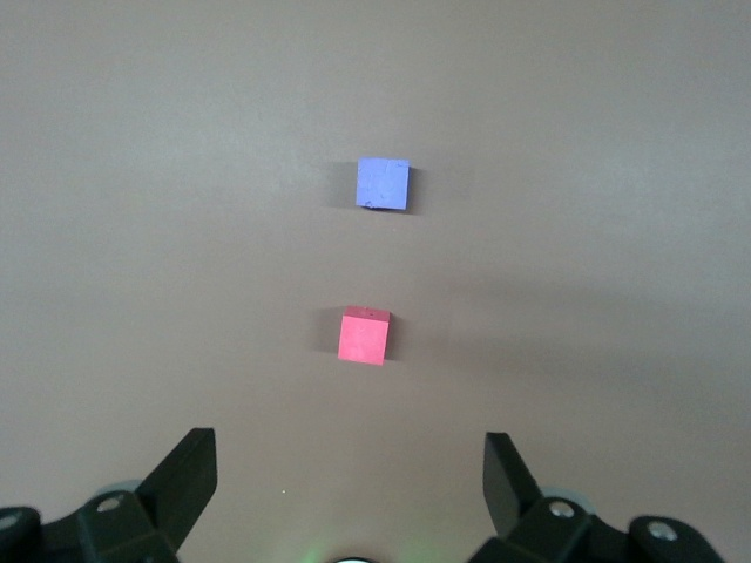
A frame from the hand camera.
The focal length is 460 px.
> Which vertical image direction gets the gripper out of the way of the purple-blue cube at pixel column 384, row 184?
down
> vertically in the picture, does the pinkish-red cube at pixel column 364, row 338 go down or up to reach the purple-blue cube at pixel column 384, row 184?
up
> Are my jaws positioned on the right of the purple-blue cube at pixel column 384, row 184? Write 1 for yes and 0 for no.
0
